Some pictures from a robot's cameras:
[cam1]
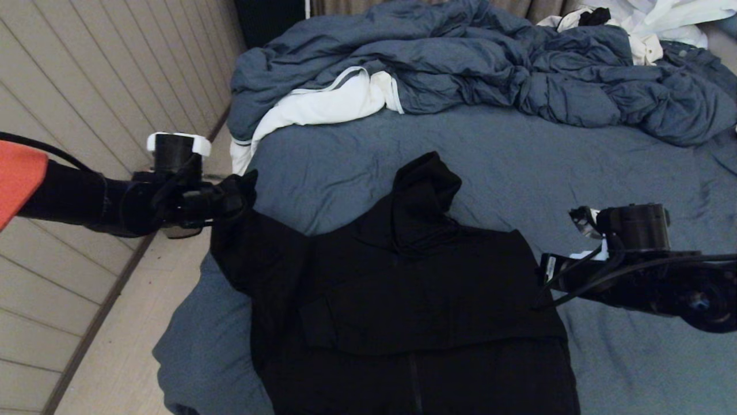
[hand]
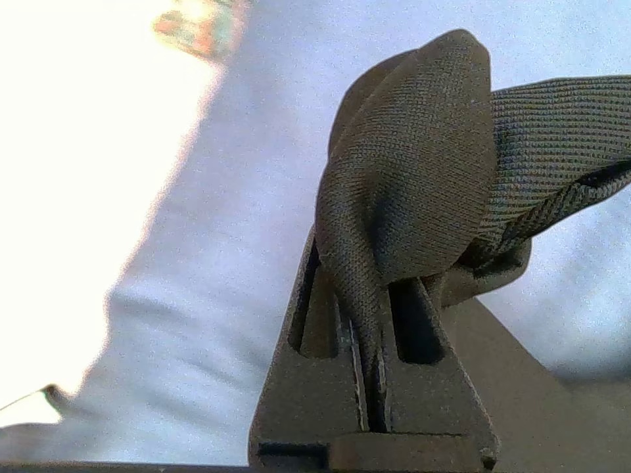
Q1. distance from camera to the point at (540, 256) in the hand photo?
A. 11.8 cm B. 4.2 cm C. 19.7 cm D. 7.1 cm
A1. C.

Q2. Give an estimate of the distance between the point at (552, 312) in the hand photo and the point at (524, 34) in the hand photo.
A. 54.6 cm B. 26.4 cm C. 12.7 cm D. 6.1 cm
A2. C.

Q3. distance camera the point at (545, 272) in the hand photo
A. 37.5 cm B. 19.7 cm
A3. B.

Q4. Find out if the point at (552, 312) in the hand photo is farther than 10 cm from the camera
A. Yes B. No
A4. A.

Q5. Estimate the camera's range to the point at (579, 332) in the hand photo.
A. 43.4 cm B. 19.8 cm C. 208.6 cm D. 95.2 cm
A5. B.

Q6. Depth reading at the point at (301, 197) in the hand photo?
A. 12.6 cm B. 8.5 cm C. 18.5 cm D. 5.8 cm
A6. C.

